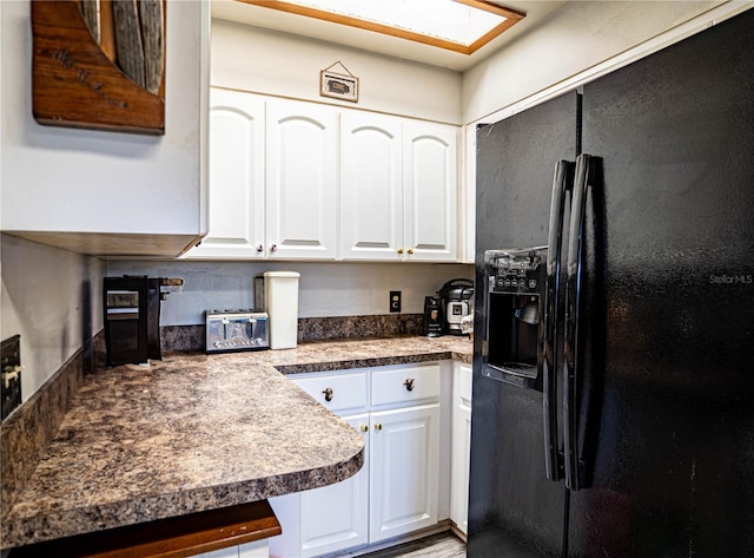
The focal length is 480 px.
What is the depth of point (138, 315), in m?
1.774
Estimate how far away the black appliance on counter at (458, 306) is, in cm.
271.5
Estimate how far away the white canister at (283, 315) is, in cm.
231.1
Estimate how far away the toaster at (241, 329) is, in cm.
222.9
